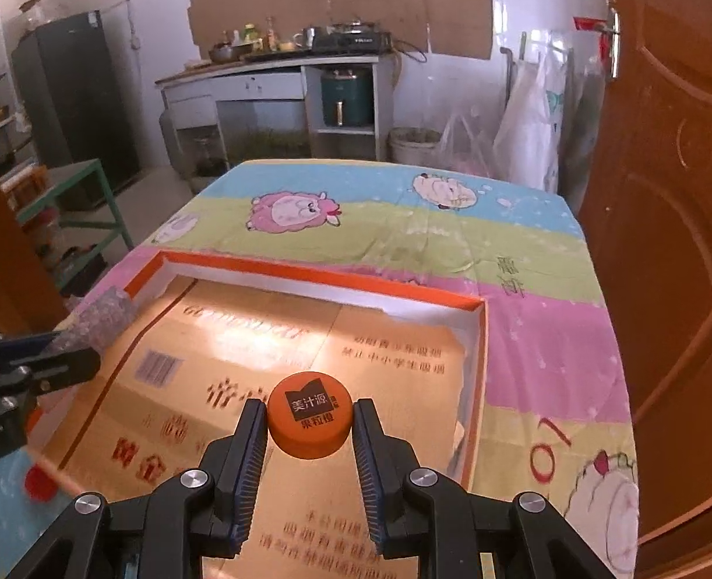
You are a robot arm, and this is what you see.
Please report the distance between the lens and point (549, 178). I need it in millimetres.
1162 mm
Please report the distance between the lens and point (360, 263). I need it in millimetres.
340 mm
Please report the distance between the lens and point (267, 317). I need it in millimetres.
283 mm
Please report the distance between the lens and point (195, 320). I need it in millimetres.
279 mm
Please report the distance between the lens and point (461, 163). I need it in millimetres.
1132 mm
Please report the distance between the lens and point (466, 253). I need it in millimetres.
353 mm
